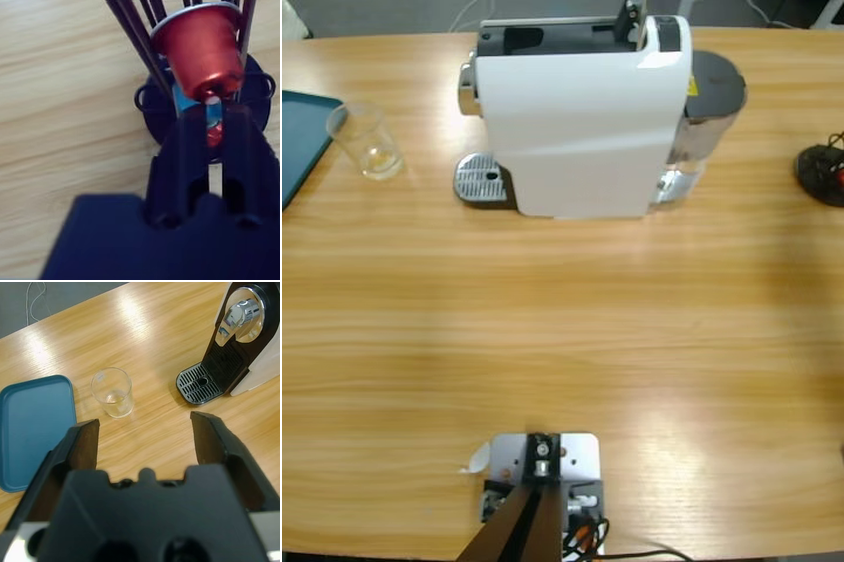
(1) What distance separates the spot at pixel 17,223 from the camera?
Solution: Relative to the camera, the spot at pixel 17,223 sits at a depth of 29.3 cm.
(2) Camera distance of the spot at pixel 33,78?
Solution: The camera sees the spot at pixel 33,78 at a depth of 30.9 cm.
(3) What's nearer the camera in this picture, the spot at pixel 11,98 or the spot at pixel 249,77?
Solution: Between the spot at pixel 11,98 and the spot at pixel 249,77, the one that comes first in depth is the spot at pixel 249,77.
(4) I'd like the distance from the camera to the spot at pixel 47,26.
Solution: The distance from the camera to the spot at pixel 47,26 is 31.3 cm.
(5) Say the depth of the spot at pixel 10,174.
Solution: The camera sees the spot at pixel 10,174 at a depth of 30.1 cm.
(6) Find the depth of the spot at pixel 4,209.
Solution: From where the picture was taken, the spot at pixel 4,209 is about 29.8 cm away.
